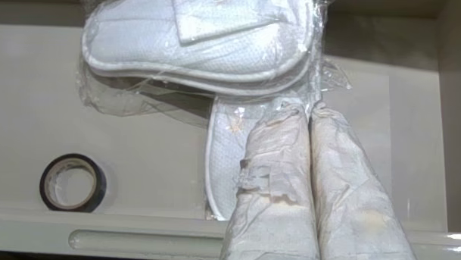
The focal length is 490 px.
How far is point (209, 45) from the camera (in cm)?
44.4
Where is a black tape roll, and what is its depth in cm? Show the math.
Pixel: (71, 161)
Edge pixels: (40, 182), (105, 182)
Size in pixels = 105 - 40 = 65 px
Physical size ≈ 6.2 cm
Depth = focal length * physical size / size in pixels = 490 * 6.2 / 65 = 46.7 cm
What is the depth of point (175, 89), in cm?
48.6
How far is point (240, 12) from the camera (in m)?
0.438
